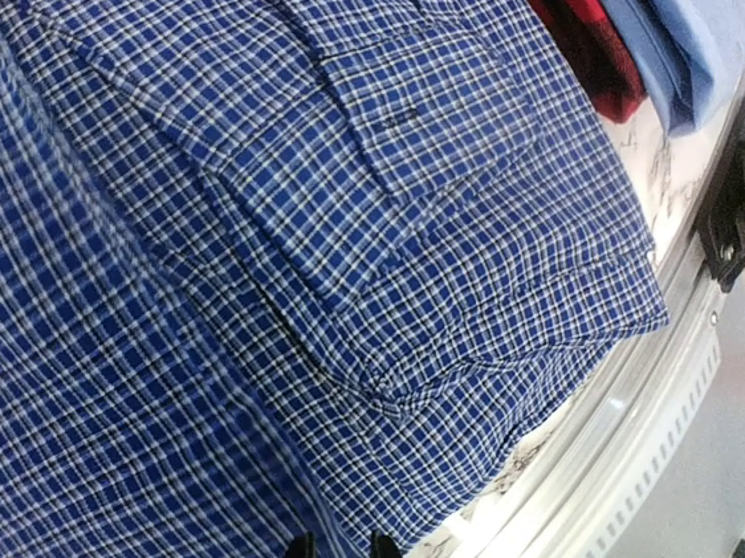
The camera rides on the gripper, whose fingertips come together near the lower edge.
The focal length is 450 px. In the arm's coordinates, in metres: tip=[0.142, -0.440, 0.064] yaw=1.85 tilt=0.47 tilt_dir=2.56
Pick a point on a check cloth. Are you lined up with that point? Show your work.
Check cloth: at (261, 267)
Spot straight below the gripper: (294, 477)
Gap right in the picture ≈ -0.006 m
Gap up in the picture ≈ 0.065 m
Picture right, in the arm's axes = (cos(yaw), sin(yaw)) = (cos(1.85), sin(1.85)) = (-0.276, 0.961)
Picture up, in the arm's axes = (-sin(yaw), cos(yaw)) = (-0.961, -0.276)
Move = gap right * picture right + gap up * picture up = -0.006 * (-0.276, 0.961) + 0.065 * (-0.961, -0.276) = (-0.061, -0.024) m
Goal = tip + move = (0.142, -0.440) + (-0.061, -0.024) = (0.081, -0.464) m
Distance to move = sqrt((-0.061)^2 + (-0.024)^2) = 0.066 m
Lined up (within 0.02 m)? 0.066 >= 0.02, so no
